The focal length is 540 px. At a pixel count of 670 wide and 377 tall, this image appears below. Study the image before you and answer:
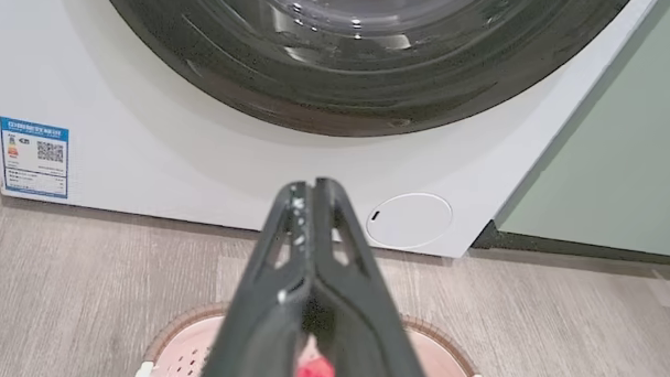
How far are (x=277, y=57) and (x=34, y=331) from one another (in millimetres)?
378

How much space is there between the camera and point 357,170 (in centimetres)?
64.3

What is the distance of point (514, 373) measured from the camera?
73.1cm

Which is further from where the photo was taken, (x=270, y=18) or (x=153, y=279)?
(x=153, y=279)

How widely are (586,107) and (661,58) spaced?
3.67 inches

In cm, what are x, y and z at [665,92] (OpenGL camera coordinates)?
(38.8, 11.3, -62.7)

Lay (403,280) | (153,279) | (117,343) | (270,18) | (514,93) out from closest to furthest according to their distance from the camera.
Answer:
(270,18)
(514,93)
(117,343)
(153,279)
(403,280)

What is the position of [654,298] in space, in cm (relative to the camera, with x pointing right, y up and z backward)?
(53.8, -18.5, -93.6)

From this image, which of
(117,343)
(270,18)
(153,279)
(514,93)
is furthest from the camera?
(153,279)

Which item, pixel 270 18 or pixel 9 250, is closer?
pixel 270 18

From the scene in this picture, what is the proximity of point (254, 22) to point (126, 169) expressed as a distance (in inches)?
9.81

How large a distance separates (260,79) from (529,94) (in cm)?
29.3

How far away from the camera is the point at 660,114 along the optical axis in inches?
25.73

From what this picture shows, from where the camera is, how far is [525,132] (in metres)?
0.629

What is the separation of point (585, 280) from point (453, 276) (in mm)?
255

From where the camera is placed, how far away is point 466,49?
0.504 metres

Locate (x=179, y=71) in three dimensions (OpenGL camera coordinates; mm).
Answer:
(-143, 107, -485)

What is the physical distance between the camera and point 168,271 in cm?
66.4

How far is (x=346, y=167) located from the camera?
637 millimetres

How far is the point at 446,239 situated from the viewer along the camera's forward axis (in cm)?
76.5

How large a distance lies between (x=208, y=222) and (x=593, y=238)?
1.859 ft

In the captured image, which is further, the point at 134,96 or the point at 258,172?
the point at 258,172

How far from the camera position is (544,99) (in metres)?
0.593
